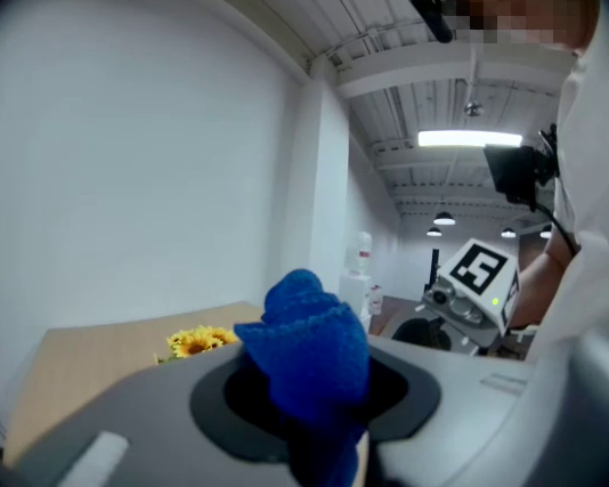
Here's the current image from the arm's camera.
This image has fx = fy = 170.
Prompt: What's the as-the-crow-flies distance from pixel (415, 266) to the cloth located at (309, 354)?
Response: approx 488 centimeters

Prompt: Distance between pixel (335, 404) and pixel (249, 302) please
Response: Around 107 centimeters.

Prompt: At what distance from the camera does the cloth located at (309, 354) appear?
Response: 6 centimeters, roughly.

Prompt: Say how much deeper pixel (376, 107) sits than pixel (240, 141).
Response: I'd say 90 centimeters.

